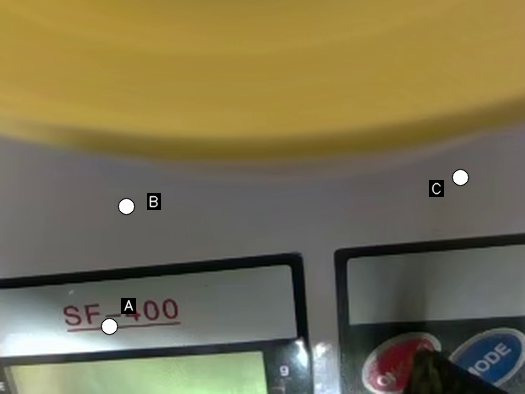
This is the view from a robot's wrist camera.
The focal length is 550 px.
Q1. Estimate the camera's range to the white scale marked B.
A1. 9.4 cm.

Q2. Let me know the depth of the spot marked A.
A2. 10.0 cm.

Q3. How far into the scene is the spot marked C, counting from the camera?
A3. 9.6 cm.

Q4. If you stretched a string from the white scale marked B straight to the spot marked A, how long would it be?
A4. 2.4 cm.

